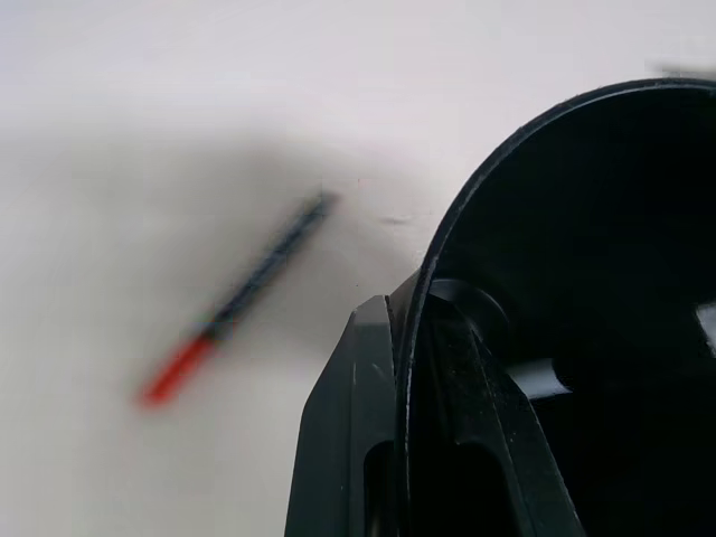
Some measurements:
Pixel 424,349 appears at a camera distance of 2.8 inches.
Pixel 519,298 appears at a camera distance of 6.1 inches.
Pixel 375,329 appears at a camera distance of 2.9 inches.
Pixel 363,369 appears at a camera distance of 2.6 inches.
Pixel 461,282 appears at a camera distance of 6.3 inches.
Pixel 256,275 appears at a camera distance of 8.6 inches.
